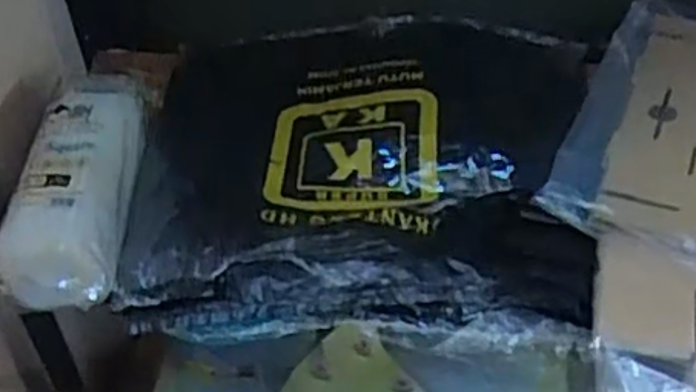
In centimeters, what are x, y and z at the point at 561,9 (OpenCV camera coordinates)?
(20.4, -17.7, 88.1)

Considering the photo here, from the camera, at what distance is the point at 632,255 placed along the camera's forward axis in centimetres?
70.5

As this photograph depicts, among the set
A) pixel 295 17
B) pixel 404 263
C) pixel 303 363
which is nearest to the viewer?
pixel 404 263

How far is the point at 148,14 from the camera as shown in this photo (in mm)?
925

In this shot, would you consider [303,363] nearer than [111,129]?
No

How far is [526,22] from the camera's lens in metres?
0.914

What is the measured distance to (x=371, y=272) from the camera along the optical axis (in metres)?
0.716

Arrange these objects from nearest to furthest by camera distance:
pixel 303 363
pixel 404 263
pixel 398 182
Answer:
pixel 404 263 < pixel 398 182 < pixel 303 363

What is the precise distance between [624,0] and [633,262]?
11.92 inches

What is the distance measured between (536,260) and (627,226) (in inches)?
2.91

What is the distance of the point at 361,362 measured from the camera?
1.086 metres

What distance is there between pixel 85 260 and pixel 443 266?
0.274m

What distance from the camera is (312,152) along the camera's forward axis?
823mm

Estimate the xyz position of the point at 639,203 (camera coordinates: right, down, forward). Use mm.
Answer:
(229, 6, 728)

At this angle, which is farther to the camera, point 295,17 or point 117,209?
point 295,17

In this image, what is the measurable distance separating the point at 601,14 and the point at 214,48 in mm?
401

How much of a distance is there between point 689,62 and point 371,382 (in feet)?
1.672

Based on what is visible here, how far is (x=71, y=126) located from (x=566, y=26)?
48.4 cm

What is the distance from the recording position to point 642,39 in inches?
33.77

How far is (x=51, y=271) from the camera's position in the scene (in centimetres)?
70.6

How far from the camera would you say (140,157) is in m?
0.800

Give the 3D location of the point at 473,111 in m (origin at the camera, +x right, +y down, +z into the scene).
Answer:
(0.126, -0.084, 0.925)
